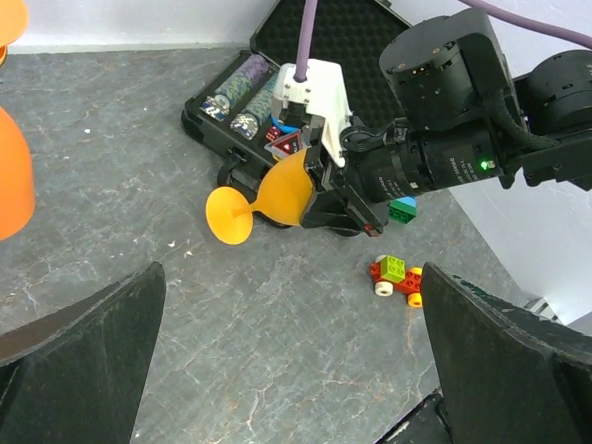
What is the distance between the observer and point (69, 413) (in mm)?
85

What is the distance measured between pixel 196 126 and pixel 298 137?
160mm

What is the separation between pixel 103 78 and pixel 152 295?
0.626 metres

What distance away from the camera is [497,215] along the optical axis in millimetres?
887

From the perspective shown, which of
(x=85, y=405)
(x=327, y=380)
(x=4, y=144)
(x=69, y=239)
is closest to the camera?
(x=85, y=405)

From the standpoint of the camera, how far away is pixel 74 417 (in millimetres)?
87

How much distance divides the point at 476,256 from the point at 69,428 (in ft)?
2.810

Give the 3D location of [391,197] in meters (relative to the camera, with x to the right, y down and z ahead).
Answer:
(0.078, -0.020, 0.352)

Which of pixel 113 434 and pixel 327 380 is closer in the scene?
pixel 113 434

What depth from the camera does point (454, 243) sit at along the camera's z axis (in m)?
0.832

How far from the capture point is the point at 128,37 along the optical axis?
0.718 meters

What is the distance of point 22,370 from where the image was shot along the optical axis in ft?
0.231

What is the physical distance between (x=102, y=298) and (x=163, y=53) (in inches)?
28.54

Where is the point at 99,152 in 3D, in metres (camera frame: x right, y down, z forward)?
(-0.268, -0.095, 0.590)

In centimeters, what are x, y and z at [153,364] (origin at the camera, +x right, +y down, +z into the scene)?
(-16.1, 16.1, 48.8)

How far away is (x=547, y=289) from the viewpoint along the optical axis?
85.1 cm

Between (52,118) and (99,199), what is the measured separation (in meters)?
0.139

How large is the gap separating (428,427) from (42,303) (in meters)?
0.518

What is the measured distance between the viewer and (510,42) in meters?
0.781

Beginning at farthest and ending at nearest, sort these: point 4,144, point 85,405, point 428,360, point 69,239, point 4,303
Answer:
point 428,360
point 69,239
point 4,303
point 4,144
point 85,405

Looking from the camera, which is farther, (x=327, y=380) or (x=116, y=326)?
(x=327, y=380)

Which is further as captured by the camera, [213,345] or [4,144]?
[213,345]

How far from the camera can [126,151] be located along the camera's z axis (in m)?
0.611
